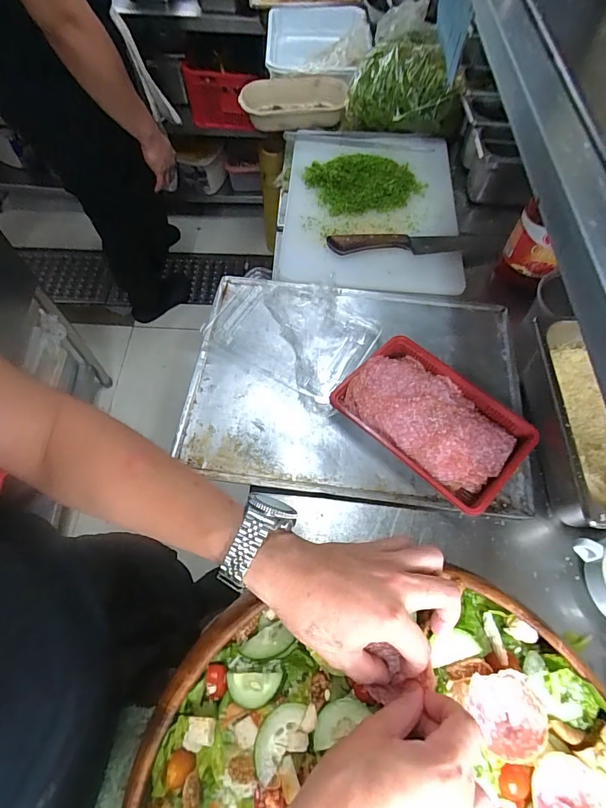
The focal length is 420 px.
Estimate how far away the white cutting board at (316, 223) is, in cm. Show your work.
Edge pixels: (277, 220), (457, 220)
Actual span across the view: about 32.5 cm
Span in pixels = 457 - 277 = 180 px
Distance = focal length * actual span / span in pixels = 420 * 32.5 / 180 = 75.8 cm
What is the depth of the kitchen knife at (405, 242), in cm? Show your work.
Edge pixels: (327, 245), (504, 245)
Actual span across the view: about 29.2 cm
Span in pixels = 504 - 327 = 177 px
Distance = focal length * actual span / span in pixels = 420 * 29.2 / 177 = 69.3 cm
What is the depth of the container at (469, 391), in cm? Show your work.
Edge pixels: (362, 363), (509, 478)
Actual span across the view: about 24.4 cm
Span in pixels = sqrt((509 - 362)^2 + (478 - 363)^2) = 187 px
Distance = focal length * actual span / span in pixels = 420 * 24.4 / 187 = 54.8 cm
